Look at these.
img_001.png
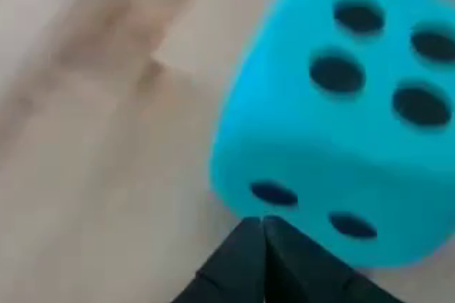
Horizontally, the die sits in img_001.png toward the right.
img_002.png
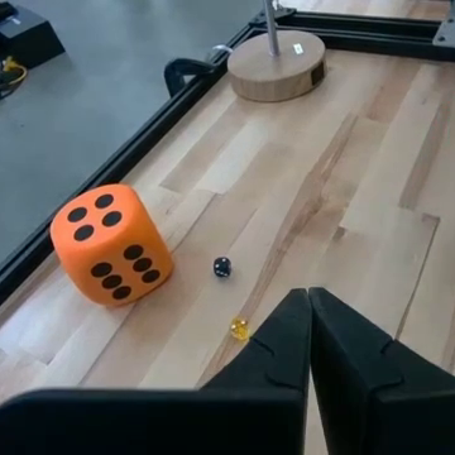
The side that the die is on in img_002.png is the left.
